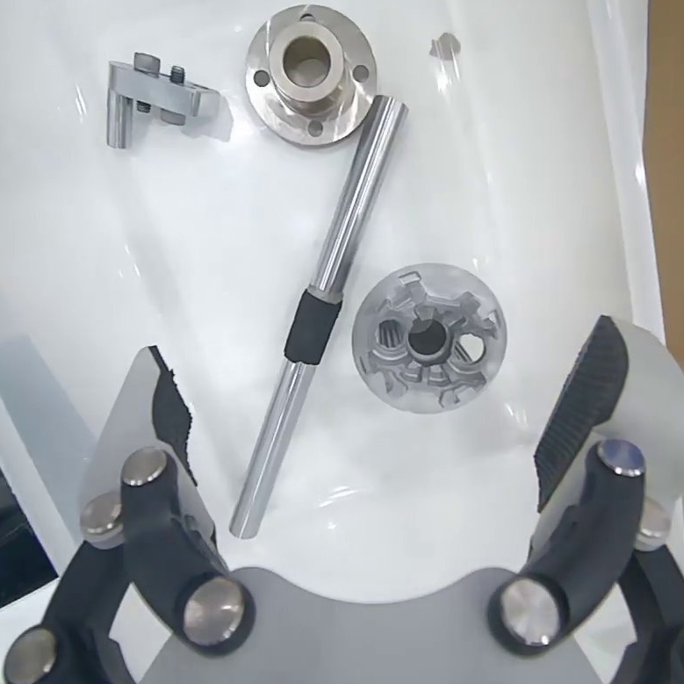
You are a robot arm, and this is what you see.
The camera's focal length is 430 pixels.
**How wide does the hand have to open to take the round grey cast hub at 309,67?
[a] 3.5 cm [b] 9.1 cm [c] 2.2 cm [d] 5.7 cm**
[d]

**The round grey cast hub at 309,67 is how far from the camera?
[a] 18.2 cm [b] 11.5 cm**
[a]

